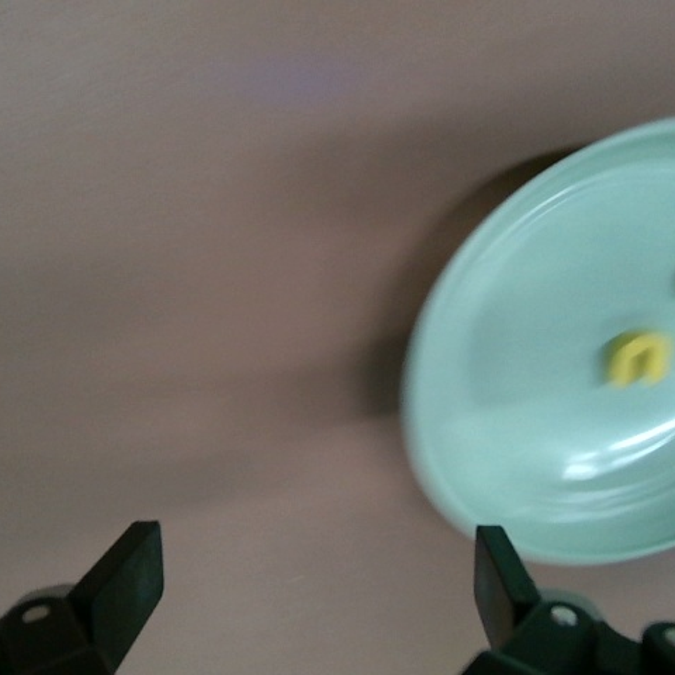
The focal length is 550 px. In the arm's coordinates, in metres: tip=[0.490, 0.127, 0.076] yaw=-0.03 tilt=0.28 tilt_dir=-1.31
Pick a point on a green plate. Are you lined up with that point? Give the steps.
Green plate: pixel (595, 470)
Going straight down, the gripper lands at: (316, 407)
Gap right in the image ≈ 0.132 m
Gap up in the image ≈ -0.040 m
Image right, in the arm's axes = (cos(yaw), sin(yaw)) = (cos(-0.03), sin(-0.03)) = (1.000, -0.030)
Image up, in the arm's axes = (-sin(yaw), cos(yaw)) = (0.030, 1.000)
Move = gap right × image right + gap up × image up = 0.132 × (1.000, -0.030) + (-0.040) × (0.030, 1.000) = (0.131, -0.044) m
New position = tip + move = (0.490, 0.127) + (0.131, -0.044) = (0.621, 0.083) m
Distance to move = √(0.131² + (-0.044)²) = 0.138 m
Lined up (within 0.02 m)? 0.138 ≥ 0.02, so no
